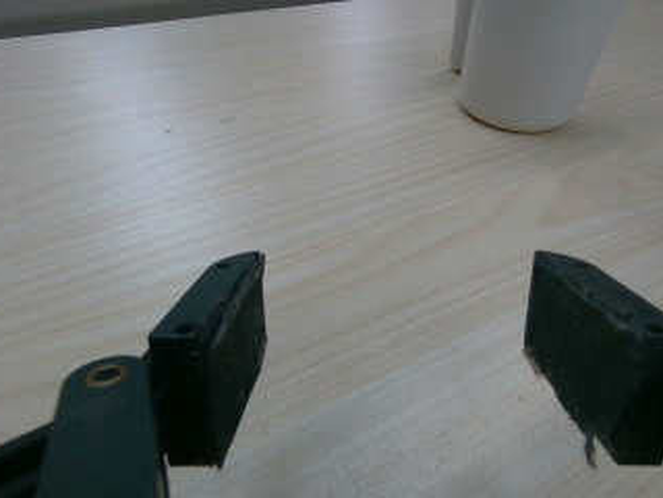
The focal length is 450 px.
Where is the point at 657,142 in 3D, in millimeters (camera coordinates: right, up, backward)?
(189, 62, -247)

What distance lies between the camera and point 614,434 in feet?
0.221

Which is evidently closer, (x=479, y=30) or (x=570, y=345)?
(x=570, y=345)

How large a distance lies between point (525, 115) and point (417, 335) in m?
0.155

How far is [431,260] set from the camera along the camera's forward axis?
177mm

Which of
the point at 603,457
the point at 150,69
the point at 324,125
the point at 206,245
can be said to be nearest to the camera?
the point at 603,457

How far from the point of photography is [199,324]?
0.227 ft

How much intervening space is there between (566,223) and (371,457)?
137 mm

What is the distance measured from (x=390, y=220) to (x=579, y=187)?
99mm

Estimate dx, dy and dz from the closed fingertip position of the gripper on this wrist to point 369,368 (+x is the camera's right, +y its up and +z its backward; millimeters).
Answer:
(-5, -30, -28)

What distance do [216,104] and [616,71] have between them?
0.298 m

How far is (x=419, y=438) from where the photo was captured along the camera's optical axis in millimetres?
123

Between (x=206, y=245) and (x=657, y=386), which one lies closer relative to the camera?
(x=657, y=386)

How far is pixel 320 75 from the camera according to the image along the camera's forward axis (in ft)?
1.065

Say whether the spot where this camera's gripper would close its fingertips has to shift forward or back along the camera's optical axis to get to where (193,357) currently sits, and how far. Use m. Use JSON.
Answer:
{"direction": "back", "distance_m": 0.047}

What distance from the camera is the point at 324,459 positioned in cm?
12.0

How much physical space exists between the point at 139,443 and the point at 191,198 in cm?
17.1

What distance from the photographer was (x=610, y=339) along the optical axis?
0.223 ft

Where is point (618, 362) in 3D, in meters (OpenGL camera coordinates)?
(0.044, -0.017, -0.066)

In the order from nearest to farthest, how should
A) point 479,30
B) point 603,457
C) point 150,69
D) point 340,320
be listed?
1. point 603,457
2. point 340,320
3. point 479,30
4. point 150,69

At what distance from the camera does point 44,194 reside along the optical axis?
0.216m

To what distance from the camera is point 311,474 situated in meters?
0.117

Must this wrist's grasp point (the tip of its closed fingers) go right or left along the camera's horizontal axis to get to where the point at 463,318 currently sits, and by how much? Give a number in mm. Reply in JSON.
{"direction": "right", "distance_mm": 29}

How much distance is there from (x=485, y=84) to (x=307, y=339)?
0.174 metres

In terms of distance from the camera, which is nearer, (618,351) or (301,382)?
(618,351)

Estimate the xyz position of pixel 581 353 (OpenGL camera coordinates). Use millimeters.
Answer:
(44, -19, -76)

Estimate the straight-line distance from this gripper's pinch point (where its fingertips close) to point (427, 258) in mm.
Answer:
69
